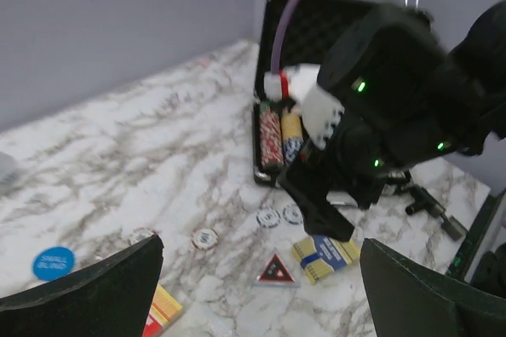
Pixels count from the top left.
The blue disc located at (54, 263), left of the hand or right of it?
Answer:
left
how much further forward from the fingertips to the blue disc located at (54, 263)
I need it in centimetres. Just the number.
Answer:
14.5
